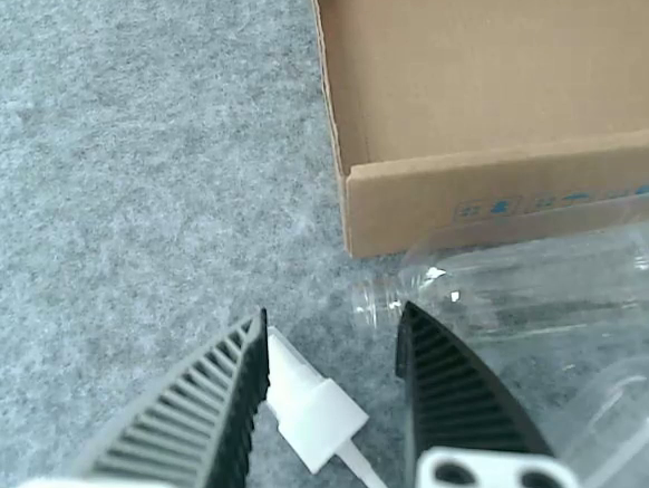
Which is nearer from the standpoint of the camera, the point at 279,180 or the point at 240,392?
the point at 240,392

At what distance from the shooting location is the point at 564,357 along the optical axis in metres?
0.17

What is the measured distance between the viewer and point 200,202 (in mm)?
210

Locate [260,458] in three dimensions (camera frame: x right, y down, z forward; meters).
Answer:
(-0.022, 0.073, 0.171)

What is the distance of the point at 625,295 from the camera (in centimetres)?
17.4

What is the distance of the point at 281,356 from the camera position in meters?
0.17

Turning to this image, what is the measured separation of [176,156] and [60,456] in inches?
4.89

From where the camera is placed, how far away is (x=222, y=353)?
108 mm

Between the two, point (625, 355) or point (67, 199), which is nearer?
point (625, 355)

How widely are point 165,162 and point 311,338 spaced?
101 mm

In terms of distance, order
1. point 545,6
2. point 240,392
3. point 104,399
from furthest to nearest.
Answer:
point 545,6, point 104,399, point 240,392

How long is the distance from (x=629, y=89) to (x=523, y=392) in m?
0.14

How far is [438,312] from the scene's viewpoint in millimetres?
181

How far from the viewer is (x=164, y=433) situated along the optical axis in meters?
0.09

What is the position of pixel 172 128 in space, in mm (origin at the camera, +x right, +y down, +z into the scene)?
(-68, -51, 225)

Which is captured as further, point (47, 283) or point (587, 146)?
point (47, 283)

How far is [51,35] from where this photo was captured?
253 mm

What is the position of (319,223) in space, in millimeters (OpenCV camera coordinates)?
(-2, -8, 198)

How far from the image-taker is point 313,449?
0.516 ft

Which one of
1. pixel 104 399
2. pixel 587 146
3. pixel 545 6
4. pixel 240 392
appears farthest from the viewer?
pixel 545 6

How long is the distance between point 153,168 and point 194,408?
5.91 inches

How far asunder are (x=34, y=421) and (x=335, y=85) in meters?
0.18

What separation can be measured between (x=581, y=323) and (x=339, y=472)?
96 mm
